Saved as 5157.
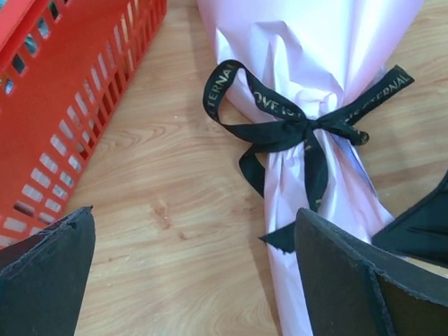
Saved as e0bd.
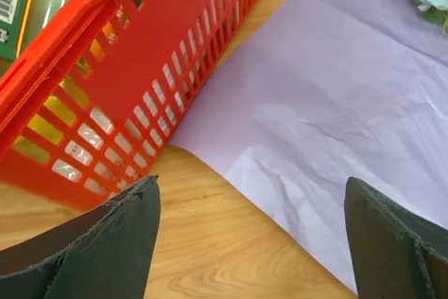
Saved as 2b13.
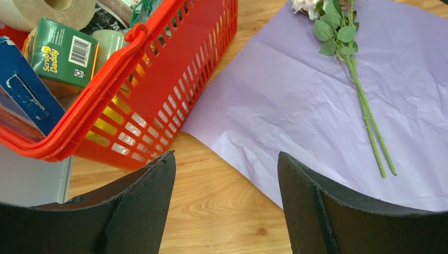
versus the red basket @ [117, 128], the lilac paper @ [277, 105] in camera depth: farther
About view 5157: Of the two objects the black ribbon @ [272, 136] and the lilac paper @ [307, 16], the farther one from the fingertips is the lilac paper.
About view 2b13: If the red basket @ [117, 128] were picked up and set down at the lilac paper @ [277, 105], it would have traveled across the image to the right.
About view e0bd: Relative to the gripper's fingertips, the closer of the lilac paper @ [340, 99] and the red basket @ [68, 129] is the red basket.
